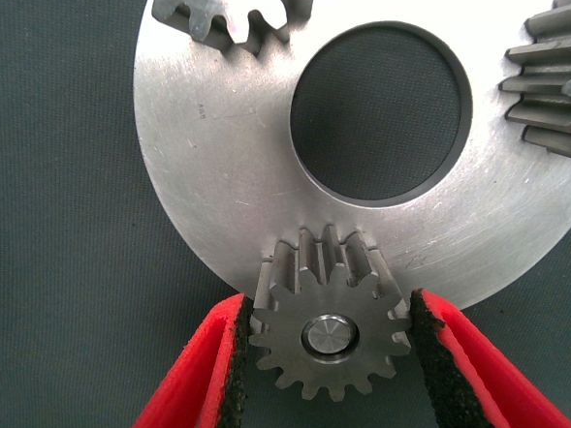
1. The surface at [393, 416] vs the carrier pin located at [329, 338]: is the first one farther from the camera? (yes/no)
yes
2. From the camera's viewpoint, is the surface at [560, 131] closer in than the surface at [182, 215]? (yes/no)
yes
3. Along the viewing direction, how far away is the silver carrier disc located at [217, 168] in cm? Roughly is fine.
11 cm
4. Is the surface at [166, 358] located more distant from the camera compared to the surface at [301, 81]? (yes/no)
yes
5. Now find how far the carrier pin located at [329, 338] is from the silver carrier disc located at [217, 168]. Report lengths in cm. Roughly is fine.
6 cm
